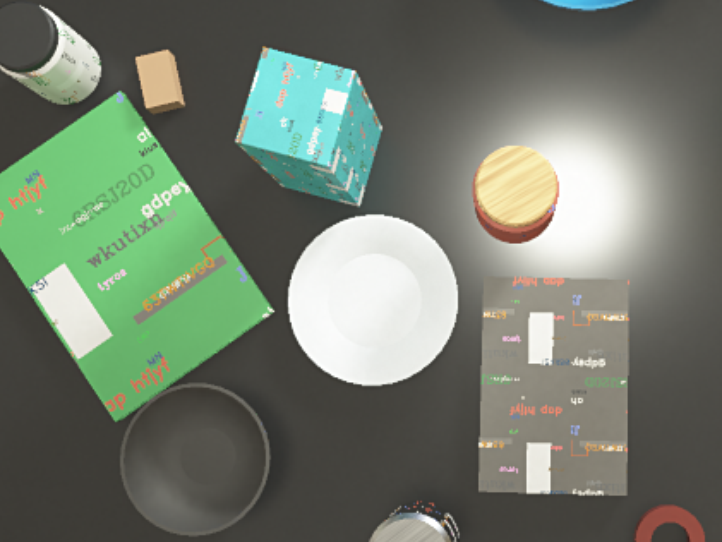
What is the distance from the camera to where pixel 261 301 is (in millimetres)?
1136

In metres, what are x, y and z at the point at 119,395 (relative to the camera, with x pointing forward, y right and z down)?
(1.141, -0.204, 0.105)

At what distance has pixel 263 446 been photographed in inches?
43.57

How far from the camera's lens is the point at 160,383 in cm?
113.9

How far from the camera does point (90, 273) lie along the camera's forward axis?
1155 millimetres

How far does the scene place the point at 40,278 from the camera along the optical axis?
3.802 feet

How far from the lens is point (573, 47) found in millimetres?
1138

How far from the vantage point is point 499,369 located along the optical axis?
1.101 metres

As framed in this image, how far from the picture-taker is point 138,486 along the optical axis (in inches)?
43.60

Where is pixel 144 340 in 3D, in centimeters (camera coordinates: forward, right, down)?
(114.4, -18.3, 5.9)
